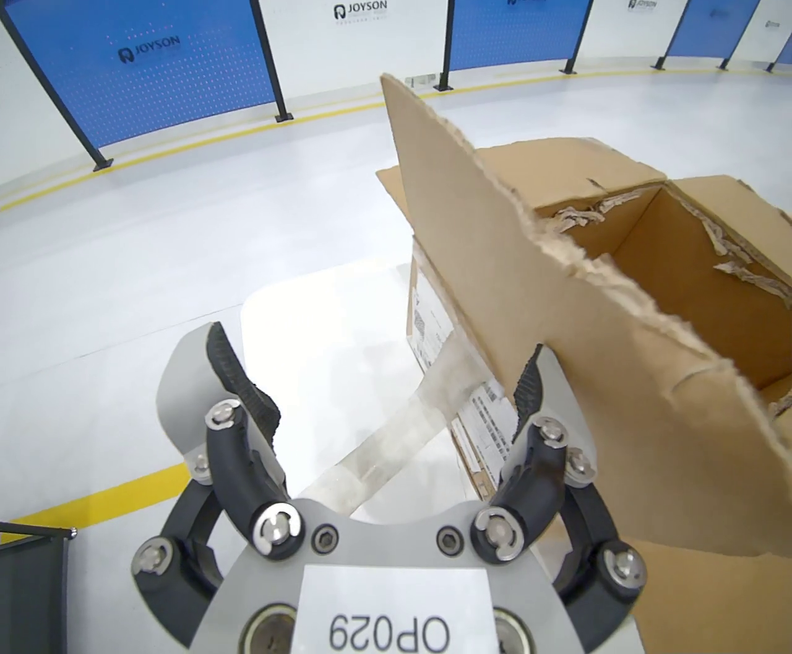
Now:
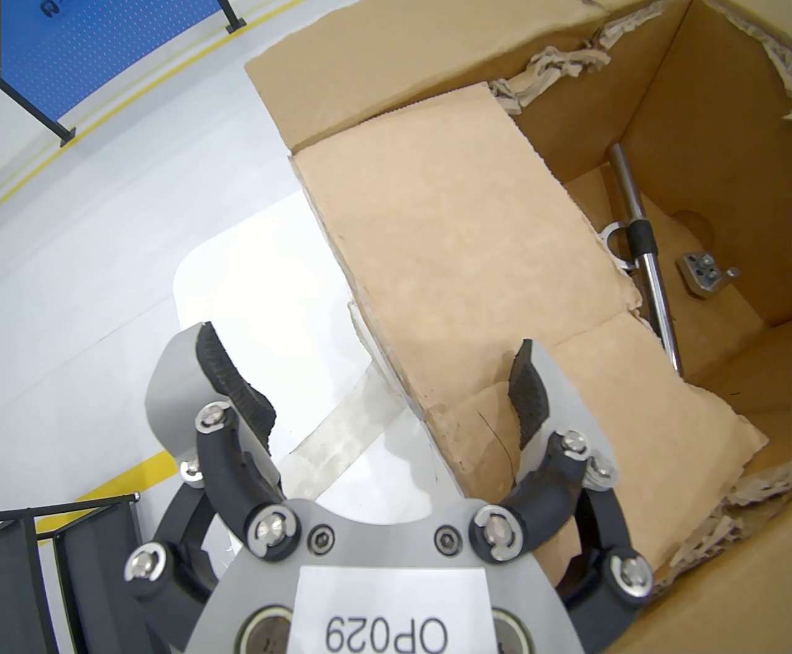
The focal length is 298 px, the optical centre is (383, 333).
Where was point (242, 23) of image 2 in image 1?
[290, 117]
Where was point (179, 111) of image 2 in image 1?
[219, 171]
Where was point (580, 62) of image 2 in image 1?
[586, 218]
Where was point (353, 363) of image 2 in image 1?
[398, 397]
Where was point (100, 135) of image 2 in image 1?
[137, 172]
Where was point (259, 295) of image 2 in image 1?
[320, 331]
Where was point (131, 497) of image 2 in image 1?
[67, 532]
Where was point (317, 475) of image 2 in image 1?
[359, 489]
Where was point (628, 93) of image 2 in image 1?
[611, 238]
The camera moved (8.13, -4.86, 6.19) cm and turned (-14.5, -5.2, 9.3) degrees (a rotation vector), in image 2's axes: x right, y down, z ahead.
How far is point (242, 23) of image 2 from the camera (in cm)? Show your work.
Match in image 1: (290, 117)
Lens distortion: too large to triangulate
Depth ≈ 180.6 cm
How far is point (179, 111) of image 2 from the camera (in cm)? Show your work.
Match in image 1: (219, 171)
Lens distortion: too large to triangulate
Depth ≈ 161.6 cm
